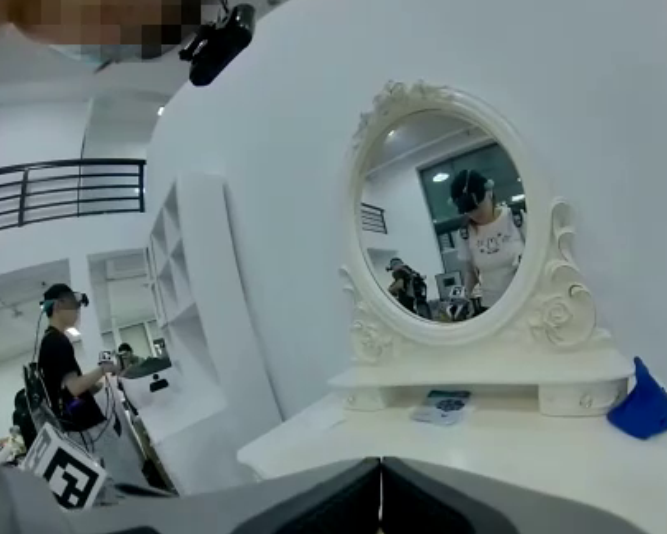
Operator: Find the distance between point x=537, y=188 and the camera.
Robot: 43.2 centimeters or so.
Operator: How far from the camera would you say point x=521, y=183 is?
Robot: About 47.0 centimeters.
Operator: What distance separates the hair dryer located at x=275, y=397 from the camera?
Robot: I can't see the hair dryer here.
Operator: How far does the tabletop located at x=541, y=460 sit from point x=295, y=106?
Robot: The distance is about 128.0 centimeters.
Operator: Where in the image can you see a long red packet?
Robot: I don't see the long red packet anywhere in the frame.
